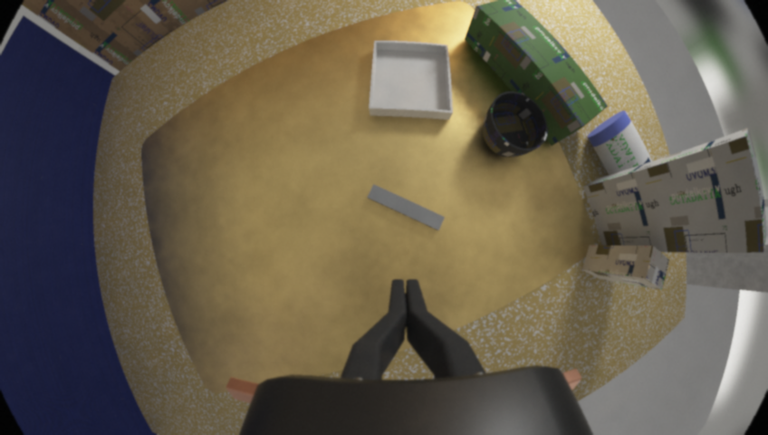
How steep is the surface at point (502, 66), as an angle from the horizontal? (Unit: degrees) 90
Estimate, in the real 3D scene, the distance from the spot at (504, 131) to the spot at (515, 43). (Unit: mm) 105
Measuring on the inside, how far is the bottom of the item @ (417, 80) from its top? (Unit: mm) 15
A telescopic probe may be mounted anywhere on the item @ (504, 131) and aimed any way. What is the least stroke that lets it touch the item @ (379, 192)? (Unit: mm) 95
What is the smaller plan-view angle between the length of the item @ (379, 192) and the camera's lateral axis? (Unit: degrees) 25
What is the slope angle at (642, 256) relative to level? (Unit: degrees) 90
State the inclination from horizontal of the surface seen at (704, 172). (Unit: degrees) 90
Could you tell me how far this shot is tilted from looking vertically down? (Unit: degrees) 5
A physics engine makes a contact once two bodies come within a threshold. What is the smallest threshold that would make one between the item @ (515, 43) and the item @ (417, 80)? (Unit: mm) 42
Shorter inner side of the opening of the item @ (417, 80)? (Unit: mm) 85
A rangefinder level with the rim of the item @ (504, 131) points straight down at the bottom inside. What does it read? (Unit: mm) 36
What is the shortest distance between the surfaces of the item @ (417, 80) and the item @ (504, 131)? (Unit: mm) 36
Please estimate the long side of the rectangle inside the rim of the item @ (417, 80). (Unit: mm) 95
